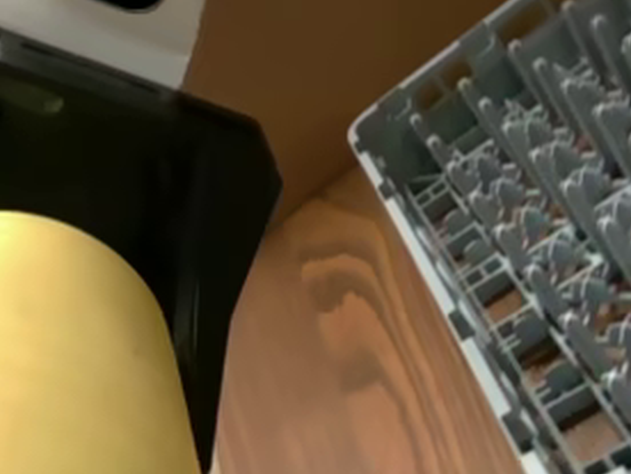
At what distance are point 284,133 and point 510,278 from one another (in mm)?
387

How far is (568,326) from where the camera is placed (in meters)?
0.534

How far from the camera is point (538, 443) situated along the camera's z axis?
40.6 cm

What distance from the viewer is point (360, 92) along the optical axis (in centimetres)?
90.5

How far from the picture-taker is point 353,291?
75.2 cm

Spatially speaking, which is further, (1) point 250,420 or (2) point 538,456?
(1) point 250,420

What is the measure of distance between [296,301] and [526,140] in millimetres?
281

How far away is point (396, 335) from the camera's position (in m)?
0.672

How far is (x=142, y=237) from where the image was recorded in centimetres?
16.7

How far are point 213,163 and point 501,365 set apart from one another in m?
0.379

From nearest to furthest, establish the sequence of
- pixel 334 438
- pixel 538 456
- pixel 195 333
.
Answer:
pixel 195 333 → pixel 538 456 → pixel 334 438

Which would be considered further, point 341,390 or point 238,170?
point 341,390

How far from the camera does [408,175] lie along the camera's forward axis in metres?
0.780

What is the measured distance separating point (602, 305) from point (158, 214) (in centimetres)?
44.6

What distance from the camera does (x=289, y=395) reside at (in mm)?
703

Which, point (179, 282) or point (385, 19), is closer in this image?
point (179, 282)

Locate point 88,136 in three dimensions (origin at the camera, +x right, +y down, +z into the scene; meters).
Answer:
(-0.050, -0.022, 0.160)

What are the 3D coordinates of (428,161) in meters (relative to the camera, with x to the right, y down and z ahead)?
(0.111, -0.075, 0.778)

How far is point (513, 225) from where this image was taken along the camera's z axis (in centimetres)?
64.7

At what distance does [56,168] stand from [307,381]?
563 mm

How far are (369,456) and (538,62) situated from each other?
0.403 metres

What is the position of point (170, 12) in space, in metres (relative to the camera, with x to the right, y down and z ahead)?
(-0.032, -0.049, 0.162)

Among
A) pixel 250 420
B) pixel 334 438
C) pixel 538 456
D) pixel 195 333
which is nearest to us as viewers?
pixel 195 333
